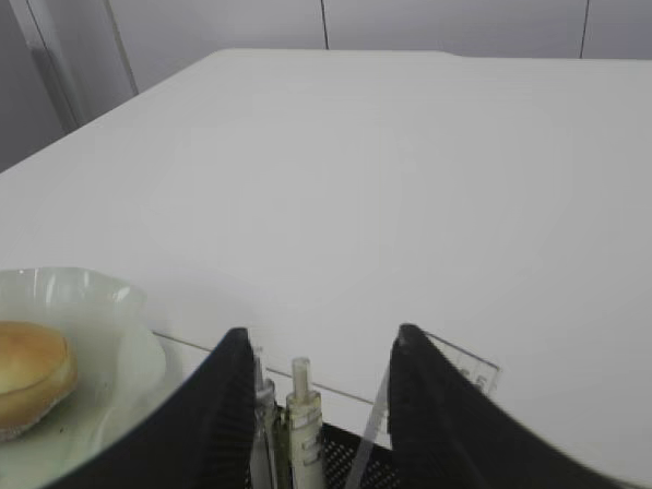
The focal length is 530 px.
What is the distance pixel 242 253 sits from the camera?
0.44 m

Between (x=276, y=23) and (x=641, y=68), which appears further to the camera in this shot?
(x=276, y=23)

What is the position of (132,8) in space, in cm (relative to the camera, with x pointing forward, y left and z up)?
(108.9, 39.5, 48.3)

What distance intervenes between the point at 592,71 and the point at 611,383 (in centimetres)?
47.3

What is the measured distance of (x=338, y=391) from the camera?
31.0cm

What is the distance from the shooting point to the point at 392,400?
0.11 metres

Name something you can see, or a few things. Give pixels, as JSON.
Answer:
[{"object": "clear ruler", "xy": [476, 371]}, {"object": "pen", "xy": [303, 426]}]

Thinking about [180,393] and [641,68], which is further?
[641,68]

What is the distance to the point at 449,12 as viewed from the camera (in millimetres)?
865

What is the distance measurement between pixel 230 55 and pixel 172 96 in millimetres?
191

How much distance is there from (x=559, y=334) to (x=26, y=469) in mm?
312

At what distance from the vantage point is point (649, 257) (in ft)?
1.18

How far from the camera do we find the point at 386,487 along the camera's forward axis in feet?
0.55

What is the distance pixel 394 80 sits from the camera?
0.71 meters

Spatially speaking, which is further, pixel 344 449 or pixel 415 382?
pixel 344 449

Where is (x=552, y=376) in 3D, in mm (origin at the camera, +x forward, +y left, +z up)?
(295, -123, -71)

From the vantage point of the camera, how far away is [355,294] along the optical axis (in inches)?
14.74

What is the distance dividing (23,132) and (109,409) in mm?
1100
